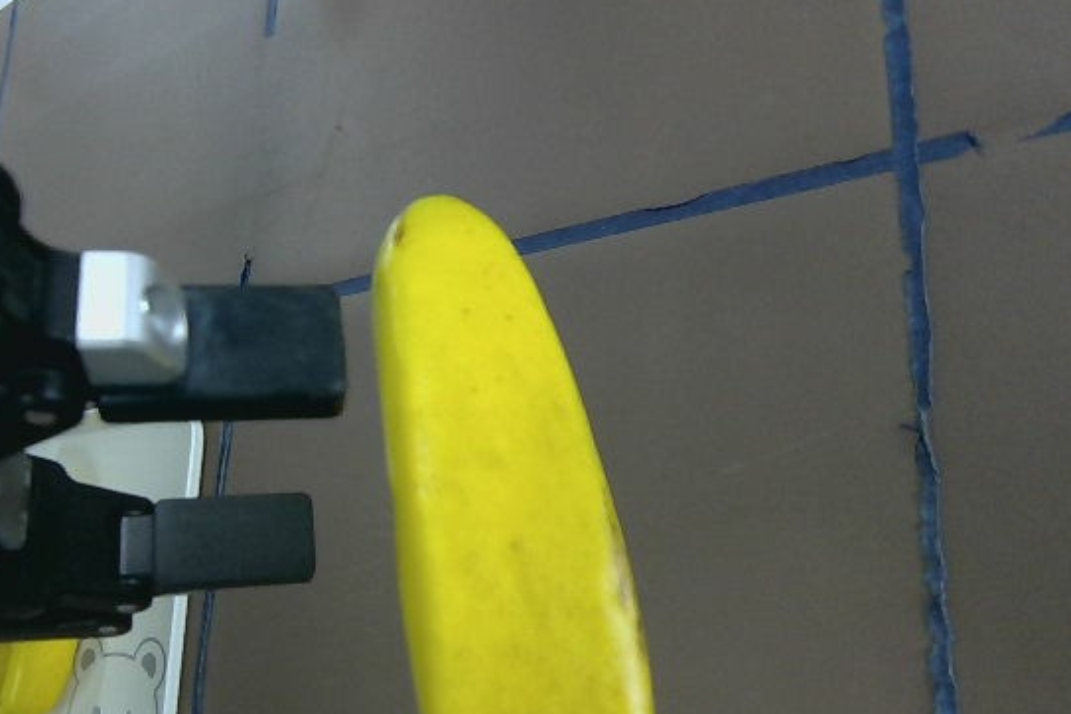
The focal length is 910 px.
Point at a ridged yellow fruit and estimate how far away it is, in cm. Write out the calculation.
Location: (513, 572)
Edge pixels: (398, 560), (619, 525)
Size in the image = √((619 − 398)² + (560 − 525)²) = 224 px
Real size ≈ 3.0 cm
Depth = focal length × real size / size in the image = 910 × 3.0 / 224 = 12.2 cm
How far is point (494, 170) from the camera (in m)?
0.49
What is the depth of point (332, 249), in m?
0.56
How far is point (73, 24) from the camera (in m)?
0.83
